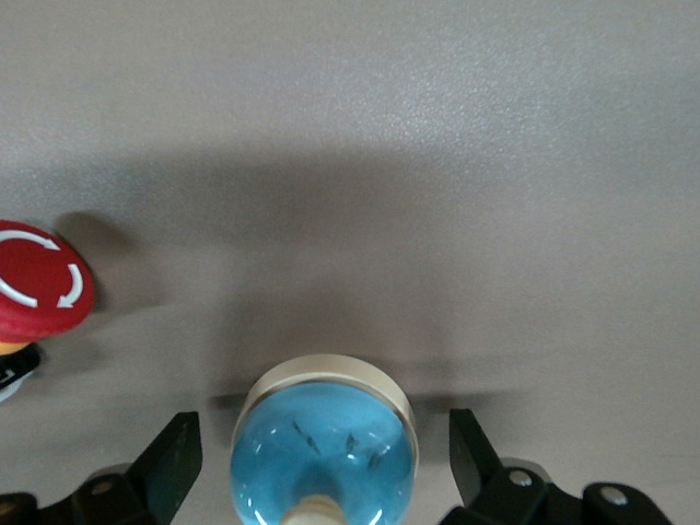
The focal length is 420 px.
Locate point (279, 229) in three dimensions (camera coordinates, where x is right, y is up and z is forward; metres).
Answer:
(-0.024, 0.011, 0.137)

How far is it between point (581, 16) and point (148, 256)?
151 millimetres

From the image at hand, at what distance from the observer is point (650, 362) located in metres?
0.146

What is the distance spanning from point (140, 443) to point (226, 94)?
129 millimetres

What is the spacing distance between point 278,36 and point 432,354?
0.369ft

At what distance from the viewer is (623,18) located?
0.395ft

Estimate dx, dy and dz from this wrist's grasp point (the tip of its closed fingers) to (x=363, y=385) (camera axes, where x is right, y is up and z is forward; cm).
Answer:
(1.4, 2.0, -2.6)

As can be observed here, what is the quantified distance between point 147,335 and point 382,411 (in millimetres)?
85

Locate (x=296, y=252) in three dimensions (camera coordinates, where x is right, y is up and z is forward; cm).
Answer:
(-1.8, 0.4, 13.9)

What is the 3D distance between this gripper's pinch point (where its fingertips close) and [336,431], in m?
0.046

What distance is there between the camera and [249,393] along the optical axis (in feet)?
0.483

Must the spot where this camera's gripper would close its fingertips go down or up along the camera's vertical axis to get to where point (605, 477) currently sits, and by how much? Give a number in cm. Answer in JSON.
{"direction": "down", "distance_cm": 2.0}

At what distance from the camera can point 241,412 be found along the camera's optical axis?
0.141 m

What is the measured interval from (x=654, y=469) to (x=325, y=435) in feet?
0.423

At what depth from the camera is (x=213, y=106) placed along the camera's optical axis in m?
0.128

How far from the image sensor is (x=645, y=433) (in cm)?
15.3

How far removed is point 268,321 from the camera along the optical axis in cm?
14.5

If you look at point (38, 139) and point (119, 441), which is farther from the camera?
point (119, 441)

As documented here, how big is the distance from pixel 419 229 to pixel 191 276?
0.077 meters

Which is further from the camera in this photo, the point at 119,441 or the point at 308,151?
the point at 119,441

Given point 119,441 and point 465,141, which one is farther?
point 119,441

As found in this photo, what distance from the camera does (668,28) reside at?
121 mm

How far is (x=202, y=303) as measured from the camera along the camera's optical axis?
143 millimetres

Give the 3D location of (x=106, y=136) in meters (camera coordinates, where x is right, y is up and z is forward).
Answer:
(-0.077, 0.040, 0.131)

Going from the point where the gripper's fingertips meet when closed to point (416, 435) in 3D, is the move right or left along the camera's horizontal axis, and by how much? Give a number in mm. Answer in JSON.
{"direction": "right", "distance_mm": 34}
